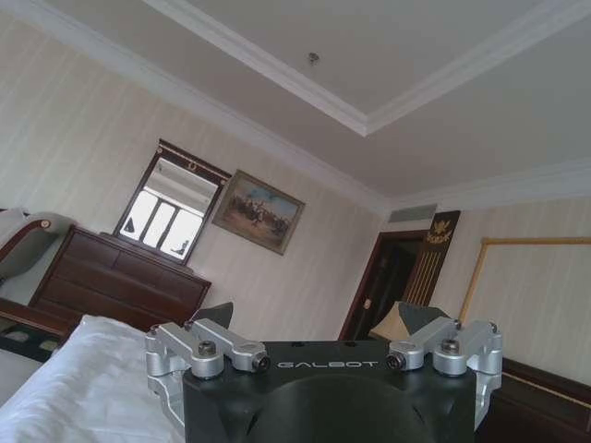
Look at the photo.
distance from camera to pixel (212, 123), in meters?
3.603 meters

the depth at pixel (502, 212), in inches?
106.4 inches

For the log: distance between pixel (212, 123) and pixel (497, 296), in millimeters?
2888 millimeters

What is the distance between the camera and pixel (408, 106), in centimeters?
251.4 centimeters

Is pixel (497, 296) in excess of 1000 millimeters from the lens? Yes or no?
yes

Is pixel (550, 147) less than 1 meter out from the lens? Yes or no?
no

